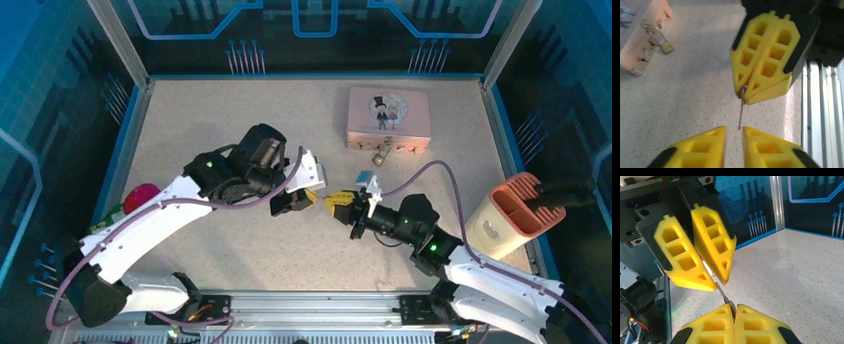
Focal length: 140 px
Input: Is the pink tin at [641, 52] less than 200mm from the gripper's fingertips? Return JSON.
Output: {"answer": false}
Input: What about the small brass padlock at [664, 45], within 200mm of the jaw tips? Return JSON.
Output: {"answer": false}
